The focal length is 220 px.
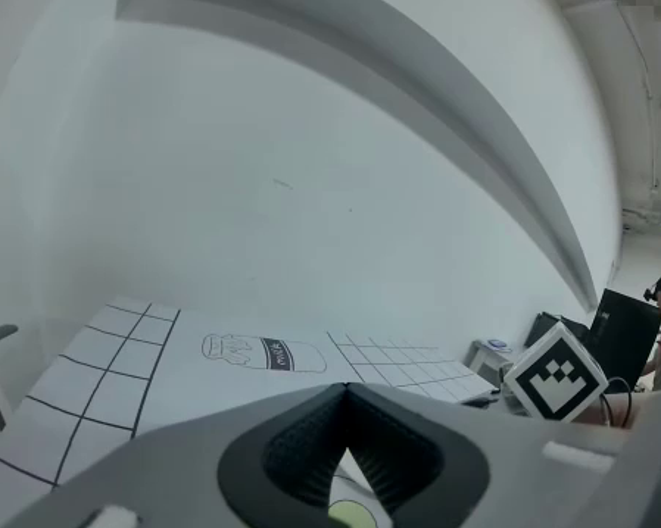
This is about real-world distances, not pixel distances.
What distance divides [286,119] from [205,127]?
167 millimetres

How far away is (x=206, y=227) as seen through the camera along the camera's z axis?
17.27 inches

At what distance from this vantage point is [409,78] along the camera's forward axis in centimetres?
48.6

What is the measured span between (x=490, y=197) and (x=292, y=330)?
782mm

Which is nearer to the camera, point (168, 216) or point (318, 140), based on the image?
point (168, 216)

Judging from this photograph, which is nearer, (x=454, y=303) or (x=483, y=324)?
(x=454, y=303)

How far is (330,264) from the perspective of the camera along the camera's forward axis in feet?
1.786

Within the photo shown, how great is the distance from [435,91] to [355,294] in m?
0.609

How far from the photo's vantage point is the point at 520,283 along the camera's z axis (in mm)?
854

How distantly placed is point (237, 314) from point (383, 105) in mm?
618

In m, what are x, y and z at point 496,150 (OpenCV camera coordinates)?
(0.549, -0.396, 0.599)

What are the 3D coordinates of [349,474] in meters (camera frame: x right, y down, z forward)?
(0.015, 0.199, 0.159)

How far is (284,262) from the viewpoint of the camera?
1.669 ft

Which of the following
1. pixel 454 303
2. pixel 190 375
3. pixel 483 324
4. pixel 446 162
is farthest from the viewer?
pixel 483 324

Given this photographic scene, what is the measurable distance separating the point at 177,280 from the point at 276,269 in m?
0.220

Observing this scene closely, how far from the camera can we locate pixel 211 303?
18.59 inches

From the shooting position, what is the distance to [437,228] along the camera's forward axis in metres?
0.624

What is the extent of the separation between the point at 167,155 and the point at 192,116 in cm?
9.1

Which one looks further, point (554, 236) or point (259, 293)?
point (554, 236)

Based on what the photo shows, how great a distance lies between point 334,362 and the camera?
36.9 cm

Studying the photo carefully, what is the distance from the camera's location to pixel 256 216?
1.535 ft

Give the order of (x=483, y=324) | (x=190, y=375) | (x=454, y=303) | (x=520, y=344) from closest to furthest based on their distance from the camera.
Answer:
(x=190, y=375)
(x=454, y=303)
(x=483, y=324)
(x=520, y=344)

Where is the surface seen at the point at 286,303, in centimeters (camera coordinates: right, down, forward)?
(-10.7, 9.5, 53.0)
